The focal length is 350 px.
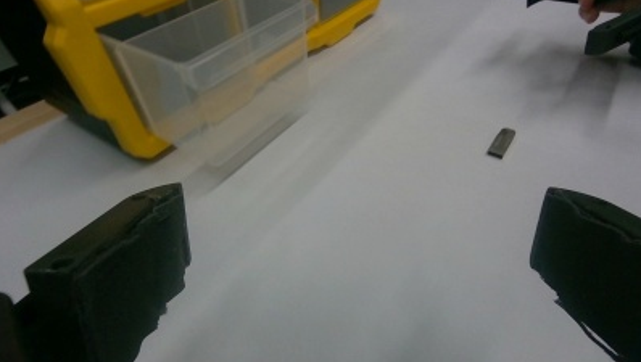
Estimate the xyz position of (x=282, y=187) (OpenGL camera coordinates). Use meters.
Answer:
(-0.028, -0.005, -0.262)

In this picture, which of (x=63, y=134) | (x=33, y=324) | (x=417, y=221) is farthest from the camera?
(x=63, y=134)

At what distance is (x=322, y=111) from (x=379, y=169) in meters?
0.095

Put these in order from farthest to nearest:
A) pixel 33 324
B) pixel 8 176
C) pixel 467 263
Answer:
pixel 8 176
pixel 467 263
pixel 33 324

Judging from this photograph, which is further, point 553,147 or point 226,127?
point 553,147

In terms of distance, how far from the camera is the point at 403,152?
0.284m

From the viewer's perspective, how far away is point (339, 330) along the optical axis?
18.4 cm

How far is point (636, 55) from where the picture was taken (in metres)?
0.347

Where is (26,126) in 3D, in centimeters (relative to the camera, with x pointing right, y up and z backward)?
(-31.1, 5.8, -37.1)

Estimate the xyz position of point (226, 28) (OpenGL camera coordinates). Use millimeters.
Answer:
(-77, 125, -286)

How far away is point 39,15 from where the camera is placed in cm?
22.8

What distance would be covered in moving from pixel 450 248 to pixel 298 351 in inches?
4.31

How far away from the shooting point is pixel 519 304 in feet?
0.616

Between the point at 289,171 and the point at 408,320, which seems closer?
the point at 408,320

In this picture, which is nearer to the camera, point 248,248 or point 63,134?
point 248,248

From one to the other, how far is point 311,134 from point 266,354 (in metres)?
0.185

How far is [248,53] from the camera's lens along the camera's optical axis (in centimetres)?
22.1

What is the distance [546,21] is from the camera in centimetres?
44.8

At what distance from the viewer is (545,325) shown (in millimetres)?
179

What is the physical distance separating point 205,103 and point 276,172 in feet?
0.269

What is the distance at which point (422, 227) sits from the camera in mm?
228

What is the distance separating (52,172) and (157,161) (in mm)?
87

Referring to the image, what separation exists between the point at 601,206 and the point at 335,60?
1.200ft
